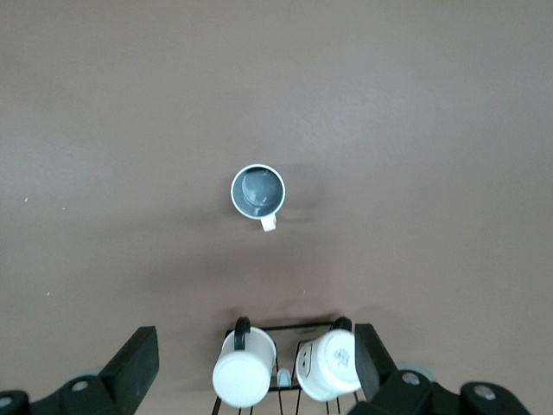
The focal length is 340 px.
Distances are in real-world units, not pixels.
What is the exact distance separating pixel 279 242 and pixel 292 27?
36.7cm

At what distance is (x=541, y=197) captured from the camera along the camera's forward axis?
58.1 cm

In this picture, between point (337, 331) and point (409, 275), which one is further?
point (409, 275)

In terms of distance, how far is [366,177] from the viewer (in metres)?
0.586

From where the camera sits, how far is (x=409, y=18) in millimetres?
542

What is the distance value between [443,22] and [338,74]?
0.618 ft

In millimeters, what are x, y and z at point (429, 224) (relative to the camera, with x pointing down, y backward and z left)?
(28, -595, -270)

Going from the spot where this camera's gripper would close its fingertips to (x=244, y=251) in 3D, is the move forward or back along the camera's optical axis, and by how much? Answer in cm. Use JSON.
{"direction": "forward", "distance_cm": 45.2}

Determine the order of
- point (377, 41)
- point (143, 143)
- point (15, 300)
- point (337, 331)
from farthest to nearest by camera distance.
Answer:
point (15, 300), point (143, 143), point (377, 41), point (337, 331)

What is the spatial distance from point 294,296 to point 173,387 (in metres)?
0.312

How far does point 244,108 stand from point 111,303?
448mm

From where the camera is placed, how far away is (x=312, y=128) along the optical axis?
1.889 ft

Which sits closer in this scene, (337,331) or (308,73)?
(337,331)

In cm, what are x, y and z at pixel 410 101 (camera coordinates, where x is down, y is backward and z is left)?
(-18.1, -56.3, -22.4)

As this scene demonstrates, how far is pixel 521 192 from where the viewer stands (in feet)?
1.905

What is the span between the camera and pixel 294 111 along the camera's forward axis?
57.2 centimetres

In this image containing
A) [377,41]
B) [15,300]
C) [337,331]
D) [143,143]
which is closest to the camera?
[337,331]

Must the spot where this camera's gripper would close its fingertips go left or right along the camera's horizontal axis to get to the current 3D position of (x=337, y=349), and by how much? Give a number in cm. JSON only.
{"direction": "right", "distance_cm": 9.8}

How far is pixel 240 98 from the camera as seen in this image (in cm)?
57.2

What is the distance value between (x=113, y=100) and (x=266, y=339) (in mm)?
488

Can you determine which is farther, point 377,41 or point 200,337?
point 200,337

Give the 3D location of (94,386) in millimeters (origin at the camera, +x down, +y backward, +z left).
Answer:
(56, -104, 58)

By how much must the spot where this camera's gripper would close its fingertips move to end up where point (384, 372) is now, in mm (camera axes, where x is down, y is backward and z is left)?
(-4, 51, -47)

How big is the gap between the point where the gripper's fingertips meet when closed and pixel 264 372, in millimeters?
371

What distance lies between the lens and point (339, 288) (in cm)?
62.0

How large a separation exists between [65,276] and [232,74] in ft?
1.608

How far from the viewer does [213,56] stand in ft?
1.842
